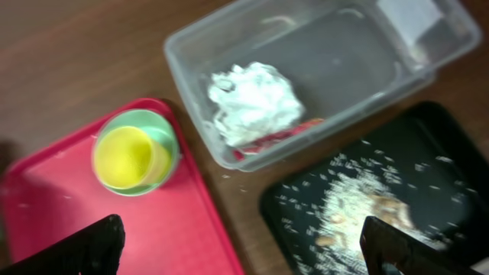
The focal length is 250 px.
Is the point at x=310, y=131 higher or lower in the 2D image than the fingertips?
higher
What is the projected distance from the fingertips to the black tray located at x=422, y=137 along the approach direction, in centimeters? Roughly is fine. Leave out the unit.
24
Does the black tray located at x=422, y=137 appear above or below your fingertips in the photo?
above
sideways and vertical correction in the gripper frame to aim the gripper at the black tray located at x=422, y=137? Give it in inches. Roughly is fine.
10 to the right and 3 down
